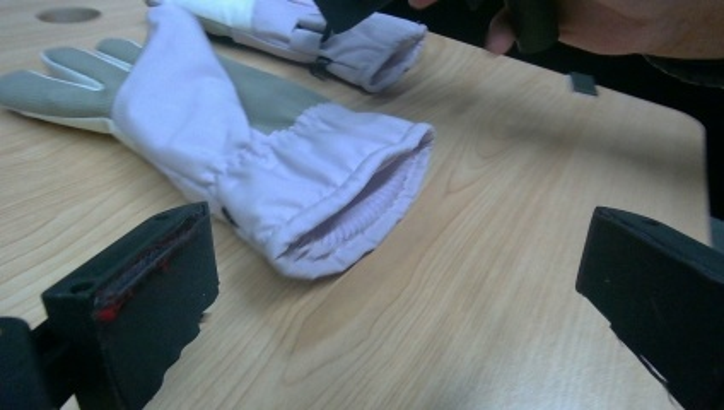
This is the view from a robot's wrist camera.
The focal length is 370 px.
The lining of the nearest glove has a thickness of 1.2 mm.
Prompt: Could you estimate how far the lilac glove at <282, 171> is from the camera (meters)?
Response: Approximately 0.152 m

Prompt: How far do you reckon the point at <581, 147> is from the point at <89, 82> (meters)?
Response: Approximately 0.312 m

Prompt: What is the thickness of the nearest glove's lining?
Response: 1.2 mm

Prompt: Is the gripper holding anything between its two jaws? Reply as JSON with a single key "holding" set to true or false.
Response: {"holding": false}

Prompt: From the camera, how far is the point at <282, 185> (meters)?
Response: Approximately 0.139 m

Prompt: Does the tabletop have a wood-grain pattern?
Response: Yes, the tabletop has a wood-grain pattern.

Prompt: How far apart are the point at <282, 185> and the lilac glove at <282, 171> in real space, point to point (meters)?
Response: Approximately 0.015 m

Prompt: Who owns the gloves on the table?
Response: I can't tell from the photo who owns them.

